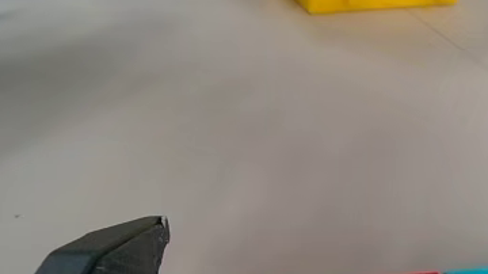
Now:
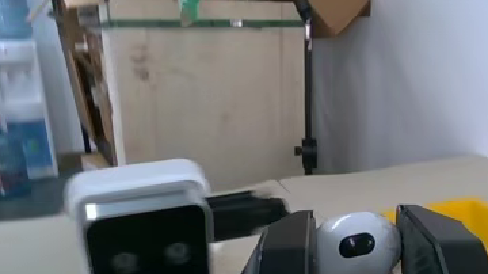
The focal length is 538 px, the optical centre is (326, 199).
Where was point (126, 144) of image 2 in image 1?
out of view
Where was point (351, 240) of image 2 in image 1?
moved
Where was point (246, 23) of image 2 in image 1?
out of view
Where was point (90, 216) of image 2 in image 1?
out of view
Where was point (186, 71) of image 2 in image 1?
out of view
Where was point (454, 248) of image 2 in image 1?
on the gripper
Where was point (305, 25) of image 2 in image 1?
out of view
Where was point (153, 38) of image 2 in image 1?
out of view
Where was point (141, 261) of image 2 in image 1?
out of view
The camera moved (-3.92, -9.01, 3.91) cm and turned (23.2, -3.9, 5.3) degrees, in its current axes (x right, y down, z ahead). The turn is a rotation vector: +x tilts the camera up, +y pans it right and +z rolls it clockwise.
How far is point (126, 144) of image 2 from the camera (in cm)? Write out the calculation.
In image 1: out of view, so can't triangulate
Depth by eye ≈ 109.4 cm
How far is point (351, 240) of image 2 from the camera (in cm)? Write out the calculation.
In image 1: it moved, so can't triangulate
Depth by eye ≈ 9.7 cm
